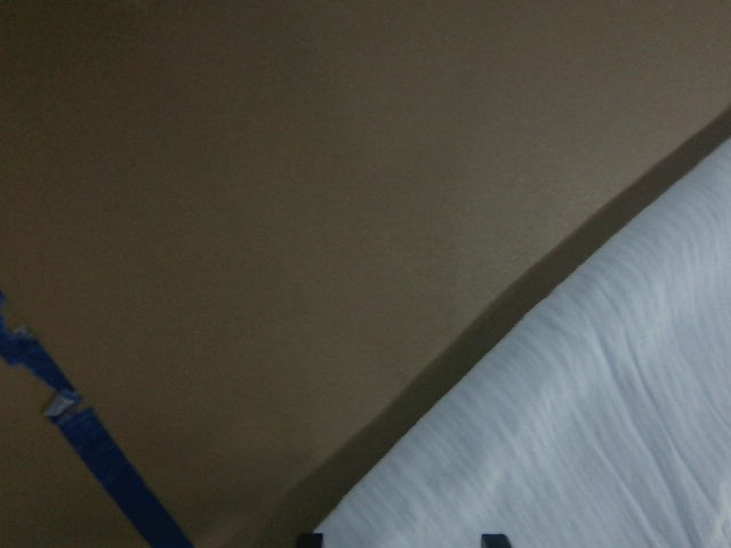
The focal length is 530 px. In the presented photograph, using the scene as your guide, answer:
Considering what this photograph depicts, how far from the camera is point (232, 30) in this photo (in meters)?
0.154

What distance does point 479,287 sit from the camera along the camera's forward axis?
189mm

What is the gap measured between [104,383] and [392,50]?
133 millimetres

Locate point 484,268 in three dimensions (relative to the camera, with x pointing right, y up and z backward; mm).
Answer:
(42, 3, -189)

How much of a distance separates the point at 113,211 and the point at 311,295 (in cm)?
6.2

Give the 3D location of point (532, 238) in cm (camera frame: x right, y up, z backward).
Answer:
(6.1, 1.4, -19.5)

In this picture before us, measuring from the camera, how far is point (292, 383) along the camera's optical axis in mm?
171

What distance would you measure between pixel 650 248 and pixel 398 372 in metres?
0.112

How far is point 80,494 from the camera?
0.154 m

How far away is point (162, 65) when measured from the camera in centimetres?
14.9

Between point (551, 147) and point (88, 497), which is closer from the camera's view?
point (88, 497)

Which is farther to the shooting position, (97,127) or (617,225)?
(617,225)

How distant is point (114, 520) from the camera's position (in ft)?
0.516

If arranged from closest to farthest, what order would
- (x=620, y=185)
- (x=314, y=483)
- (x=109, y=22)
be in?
(x=109, y=22)
(x=314, y=483)
(x=620, y=185)

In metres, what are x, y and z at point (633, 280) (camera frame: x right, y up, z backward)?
(0.103, -0.001, -0.205)

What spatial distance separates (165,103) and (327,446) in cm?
11.8

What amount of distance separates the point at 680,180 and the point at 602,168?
1.49 inches

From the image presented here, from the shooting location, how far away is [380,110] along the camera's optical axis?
0.558ft

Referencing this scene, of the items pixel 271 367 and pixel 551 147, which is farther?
pixel 551 147

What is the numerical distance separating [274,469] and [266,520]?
17 millimetres

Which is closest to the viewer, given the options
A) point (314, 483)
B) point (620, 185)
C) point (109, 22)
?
point (109, 22)

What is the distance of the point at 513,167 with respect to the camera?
0.189 m

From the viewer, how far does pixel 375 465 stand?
182mm
